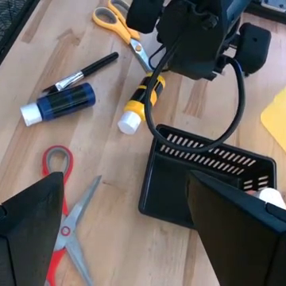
Input: Give the 3D distance separating the dark brush at (88, 69) and the blue bottle at (56, 103). Report lengths in meters. Roughly is fine. Number only.
Output: 0.09
Input: Give the 3D distance separating the spot at pixel (166, 259) and the spot at pixel (169, 79). Report lengths in meters. Roughly is fine. Number only.
Output: 0.27
Input: Give the 3D distance separating the spot at pixel (68, 80) and the spot at pixel (55, 83). Report lengths in meters. Roughly is fine. Number only.
Output: 0.02
Input: Give the 3D distance separating the spot at pixel (167, 195) and the spot at pixel (4, 210). Report lengths in meters. Roughly is fine. Number only.
Output: 0.29
